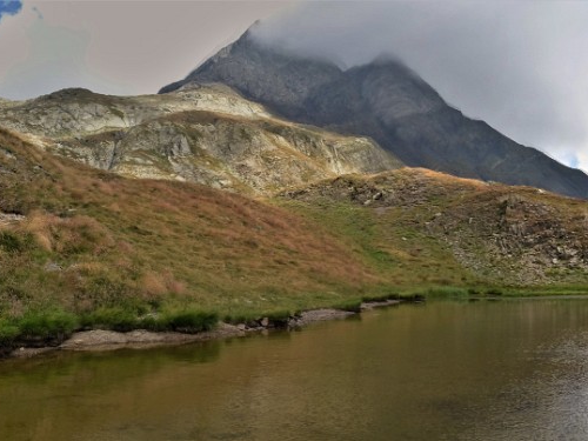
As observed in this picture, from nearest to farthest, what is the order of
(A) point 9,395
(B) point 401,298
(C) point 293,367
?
(A) point 9,395, (C) point 293,367, (B) point 401,298

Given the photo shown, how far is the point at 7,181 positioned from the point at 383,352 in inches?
1280

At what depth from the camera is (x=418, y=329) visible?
37021mm

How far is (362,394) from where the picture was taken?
19623 mm

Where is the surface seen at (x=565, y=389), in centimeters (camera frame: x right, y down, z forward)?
(844, 531, 1940)

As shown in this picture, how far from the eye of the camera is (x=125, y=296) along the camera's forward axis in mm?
35461

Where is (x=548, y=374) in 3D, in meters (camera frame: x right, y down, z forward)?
(8.95, 5.45, 22.01)

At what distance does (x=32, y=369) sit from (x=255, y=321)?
1507 centimetres

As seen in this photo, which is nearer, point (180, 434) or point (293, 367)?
point (180, 434)

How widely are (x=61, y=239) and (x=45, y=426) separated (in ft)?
75.9

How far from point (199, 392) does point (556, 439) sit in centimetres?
1072

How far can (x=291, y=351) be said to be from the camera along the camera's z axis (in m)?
29.3

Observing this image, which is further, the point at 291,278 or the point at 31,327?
the point at 291,278

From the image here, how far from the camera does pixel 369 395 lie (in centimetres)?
1942

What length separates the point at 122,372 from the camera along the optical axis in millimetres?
24556

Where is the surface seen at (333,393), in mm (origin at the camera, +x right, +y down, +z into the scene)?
(1316, 5131, 20021)

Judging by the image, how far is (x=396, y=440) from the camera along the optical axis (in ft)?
48.5

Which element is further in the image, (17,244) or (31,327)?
(17,244)

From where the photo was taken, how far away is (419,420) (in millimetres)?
16368

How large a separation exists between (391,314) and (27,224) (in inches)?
915

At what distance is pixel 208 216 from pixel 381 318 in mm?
22088

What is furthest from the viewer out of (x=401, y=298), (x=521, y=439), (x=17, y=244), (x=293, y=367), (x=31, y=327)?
(x=401, y=298)

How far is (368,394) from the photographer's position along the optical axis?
19582mm
